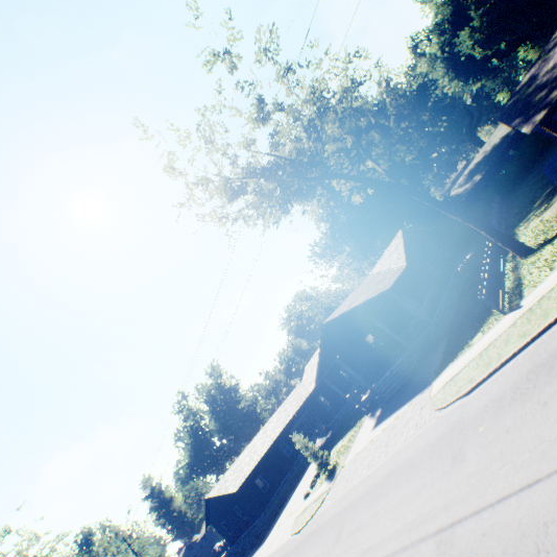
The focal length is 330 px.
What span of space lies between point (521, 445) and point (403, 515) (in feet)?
16.3

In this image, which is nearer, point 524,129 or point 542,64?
point 524,129

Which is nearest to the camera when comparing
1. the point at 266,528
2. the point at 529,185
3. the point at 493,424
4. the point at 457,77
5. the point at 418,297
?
the point at 493,424

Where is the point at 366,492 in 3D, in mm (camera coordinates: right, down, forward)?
(3978, 9459, 15333)

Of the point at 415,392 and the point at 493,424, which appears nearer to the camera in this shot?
the point at 493,424

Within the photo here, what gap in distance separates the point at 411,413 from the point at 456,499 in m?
8.18

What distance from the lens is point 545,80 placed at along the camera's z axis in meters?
18.7

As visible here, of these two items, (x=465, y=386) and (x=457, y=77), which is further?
(x=457, y=77)

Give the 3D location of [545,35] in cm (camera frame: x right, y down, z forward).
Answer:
(3606, -3278, 4221)

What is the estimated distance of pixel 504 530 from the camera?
683 cm

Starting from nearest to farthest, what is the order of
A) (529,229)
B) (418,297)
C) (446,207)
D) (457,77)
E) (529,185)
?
(446,207), (529,229), (418,297), (529,185), (457,77)

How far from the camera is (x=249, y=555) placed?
32284 mm

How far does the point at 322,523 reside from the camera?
18.4 meters

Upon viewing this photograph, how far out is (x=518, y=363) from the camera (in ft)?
34.7

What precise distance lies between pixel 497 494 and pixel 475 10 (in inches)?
2168

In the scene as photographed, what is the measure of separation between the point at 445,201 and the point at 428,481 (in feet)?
138

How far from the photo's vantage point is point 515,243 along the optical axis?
55.0 ft

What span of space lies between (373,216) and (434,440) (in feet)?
116

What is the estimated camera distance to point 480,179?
154ft

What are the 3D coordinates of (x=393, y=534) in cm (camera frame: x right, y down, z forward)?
(360, 786, 1071)

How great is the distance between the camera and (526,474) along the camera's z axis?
285 inches

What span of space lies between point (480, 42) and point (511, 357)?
167ft

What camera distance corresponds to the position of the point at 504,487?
7593 mm
